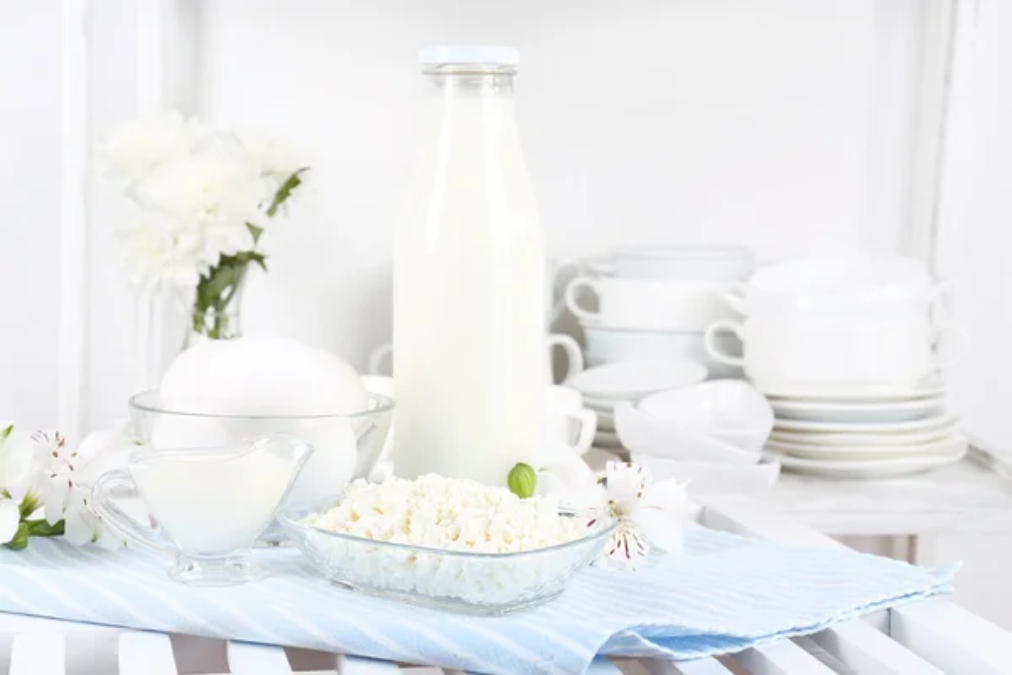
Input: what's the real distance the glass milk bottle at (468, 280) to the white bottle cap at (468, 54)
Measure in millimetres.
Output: 126 mm
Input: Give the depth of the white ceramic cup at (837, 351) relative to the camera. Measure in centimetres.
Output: 167.6 cm
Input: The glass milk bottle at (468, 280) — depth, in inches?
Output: 48.1 in
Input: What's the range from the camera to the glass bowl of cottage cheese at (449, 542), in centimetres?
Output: 105.1 cm
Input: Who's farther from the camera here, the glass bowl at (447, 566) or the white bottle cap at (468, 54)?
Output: The white bottle cap
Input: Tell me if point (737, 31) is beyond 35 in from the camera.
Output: Yep
